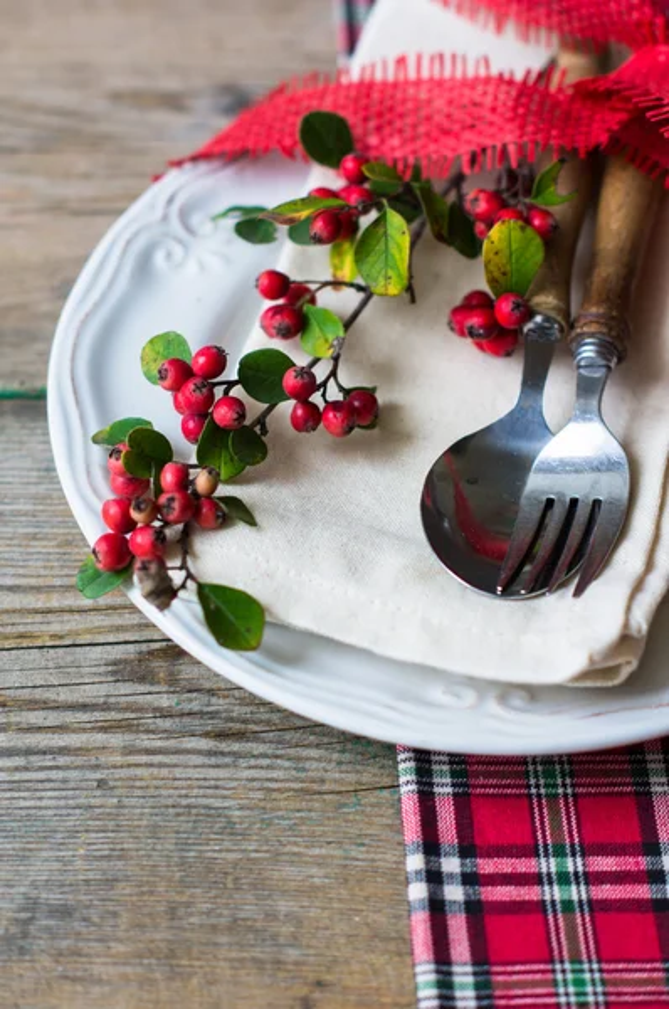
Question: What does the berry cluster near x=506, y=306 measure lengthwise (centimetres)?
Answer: It's 5 cm long.

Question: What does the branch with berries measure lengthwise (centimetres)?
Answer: It's 18 cm long.

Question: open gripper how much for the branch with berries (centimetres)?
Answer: Close to 7 cm.

